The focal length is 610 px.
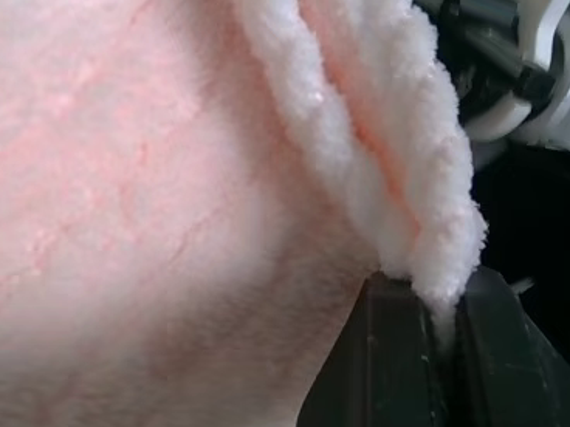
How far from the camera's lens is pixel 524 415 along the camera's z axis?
6.0 cm

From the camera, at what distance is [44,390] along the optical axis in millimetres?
96

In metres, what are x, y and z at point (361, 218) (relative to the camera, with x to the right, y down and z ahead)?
(0.011, 0.001, 0.086)

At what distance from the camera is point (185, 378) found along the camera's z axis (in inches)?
3.88

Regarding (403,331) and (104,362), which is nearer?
(403,331)

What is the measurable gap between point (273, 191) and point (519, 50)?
0.506ft

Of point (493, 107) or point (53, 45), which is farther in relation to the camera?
point (493, 107)

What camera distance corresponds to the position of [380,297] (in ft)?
0.249

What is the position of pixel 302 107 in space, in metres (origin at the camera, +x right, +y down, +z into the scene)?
(0.003, -0.015, 0.089)

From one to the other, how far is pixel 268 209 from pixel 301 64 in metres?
0.024

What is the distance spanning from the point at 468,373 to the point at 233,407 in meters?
0.044

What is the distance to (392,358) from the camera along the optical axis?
2.67 inches

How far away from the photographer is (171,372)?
0.099 meters

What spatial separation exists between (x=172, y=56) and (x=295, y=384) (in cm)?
5.6

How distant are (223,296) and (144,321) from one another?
1.3 cm

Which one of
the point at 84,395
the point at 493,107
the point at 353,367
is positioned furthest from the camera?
the point at 493,107

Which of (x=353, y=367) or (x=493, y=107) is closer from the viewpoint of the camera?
(x=353, y=367)

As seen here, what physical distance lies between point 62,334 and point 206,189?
0.102ft

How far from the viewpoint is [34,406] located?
96 mm

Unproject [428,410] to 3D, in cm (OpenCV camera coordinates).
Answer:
(1.5, 2.1, 6.2)

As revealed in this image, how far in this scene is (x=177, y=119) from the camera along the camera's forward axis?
0.337 feet

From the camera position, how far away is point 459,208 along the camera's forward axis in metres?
0.078

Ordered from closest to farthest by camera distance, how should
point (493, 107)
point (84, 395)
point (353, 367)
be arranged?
point (353, 367) < point (84, 395) < point (493, 107)
